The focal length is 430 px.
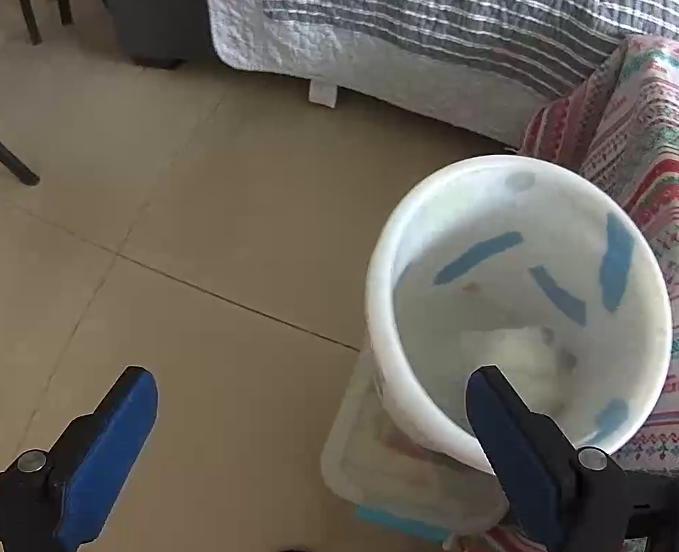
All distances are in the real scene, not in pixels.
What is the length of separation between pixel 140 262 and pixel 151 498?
310mm

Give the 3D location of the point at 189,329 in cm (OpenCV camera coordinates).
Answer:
(-18.5, 6.7, 50.3)

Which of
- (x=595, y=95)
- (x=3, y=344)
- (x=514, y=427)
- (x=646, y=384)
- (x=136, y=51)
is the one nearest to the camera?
(x=514, y=427)

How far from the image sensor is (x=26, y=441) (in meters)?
0.408

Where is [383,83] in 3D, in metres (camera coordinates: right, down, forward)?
(0.065, -0.272, 0.561)

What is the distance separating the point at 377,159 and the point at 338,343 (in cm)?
28.4

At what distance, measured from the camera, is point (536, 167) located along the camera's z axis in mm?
242

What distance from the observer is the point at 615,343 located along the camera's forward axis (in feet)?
0.789

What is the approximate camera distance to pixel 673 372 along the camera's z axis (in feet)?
0.625

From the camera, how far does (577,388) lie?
0.894 feet

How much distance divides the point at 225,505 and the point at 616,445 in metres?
0.401

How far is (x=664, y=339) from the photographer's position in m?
0.192

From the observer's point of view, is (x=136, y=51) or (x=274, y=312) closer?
(x=274, y=312)

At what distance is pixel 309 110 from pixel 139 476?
1.932 feet

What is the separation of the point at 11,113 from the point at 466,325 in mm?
944

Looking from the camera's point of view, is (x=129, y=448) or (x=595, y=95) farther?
(x=595, y=95)

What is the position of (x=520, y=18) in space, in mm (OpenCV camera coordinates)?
(214, -293, 396)

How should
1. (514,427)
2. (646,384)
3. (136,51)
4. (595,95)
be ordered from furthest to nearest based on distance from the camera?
(136,51) > (595,95) > (646,384) > (514,427)

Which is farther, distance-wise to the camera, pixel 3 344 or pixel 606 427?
pixel 3 344

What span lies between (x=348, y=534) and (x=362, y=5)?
2.062 ft

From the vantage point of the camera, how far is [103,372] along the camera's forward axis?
467mm

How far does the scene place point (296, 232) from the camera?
565mm

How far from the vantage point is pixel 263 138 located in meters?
0.633
